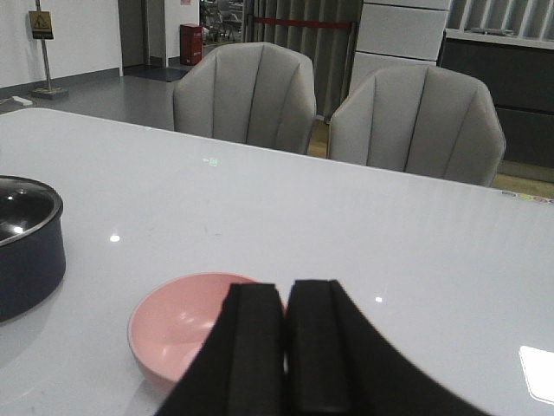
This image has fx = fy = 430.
Find the depth of the point at (109,256). 52.6cm
Quick one: depth of the point at (385,69)? 127.2cm
For the point at (526,205) and the point at (410,379), whose distance to the camera is larger? The point at (526,205)
How far away from the viewer does the point at (45,159) sit? 79.3cm
Which object, the point at (128,257) or the point at (394,241), has more distance to the camera? The point at (394,241)
Say how far the point at (526,205) is from the point at (45,159). 88.4cm
